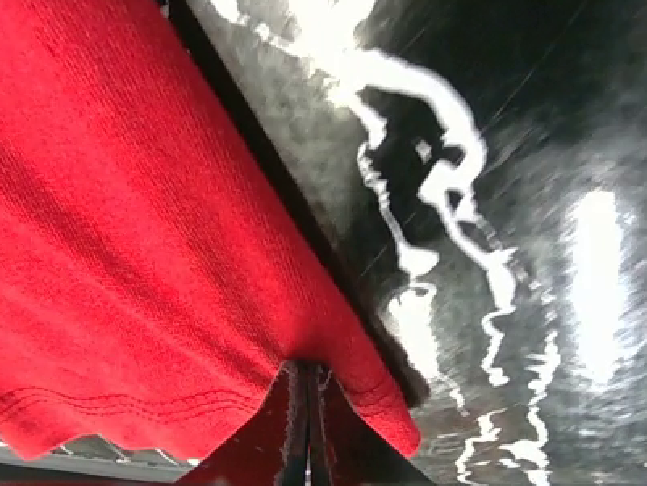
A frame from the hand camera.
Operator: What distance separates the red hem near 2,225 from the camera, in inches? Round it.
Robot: 5 inches.
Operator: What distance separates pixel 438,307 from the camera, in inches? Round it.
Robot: 5 inches.
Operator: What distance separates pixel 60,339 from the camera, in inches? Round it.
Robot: 6 inches.
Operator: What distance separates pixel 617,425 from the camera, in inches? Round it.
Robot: 5 inches.
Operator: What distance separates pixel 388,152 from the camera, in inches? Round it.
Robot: 4 inches.
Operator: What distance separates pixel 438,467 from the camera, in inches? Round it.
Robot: 7 inches.
